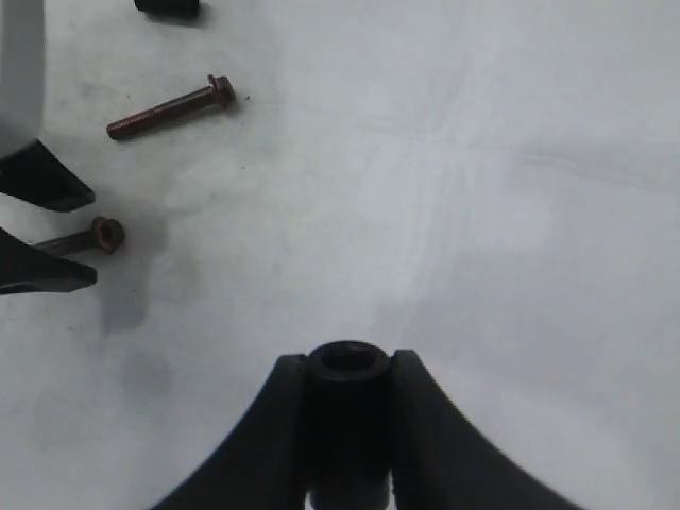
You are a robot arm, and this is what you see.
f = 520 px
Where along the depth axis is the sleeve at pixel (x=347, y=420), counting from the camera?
approx. 4 in

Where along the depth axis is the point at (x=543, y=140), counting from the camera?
approx. 12 in

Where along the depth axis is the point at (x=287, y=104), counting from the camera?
approx. 12 in

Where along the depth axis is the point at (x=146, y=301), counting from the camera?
approx. 11 in

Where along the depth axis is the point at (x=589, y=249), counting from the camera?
approx. 11 in

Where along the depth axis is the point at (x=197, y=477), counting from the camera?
approx. 3 in

